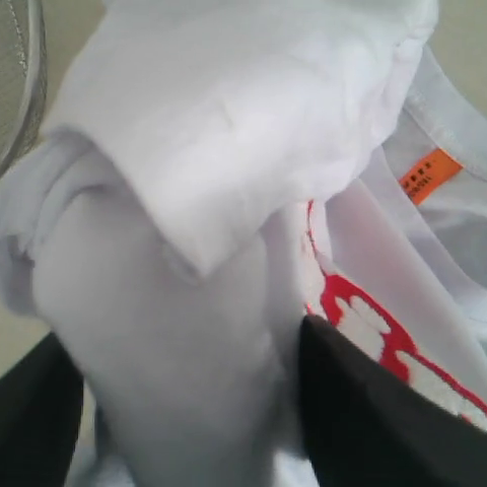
fingers to the orange neck tag at (429, 176) how far
Answer:
Distance is 184 millimetres.
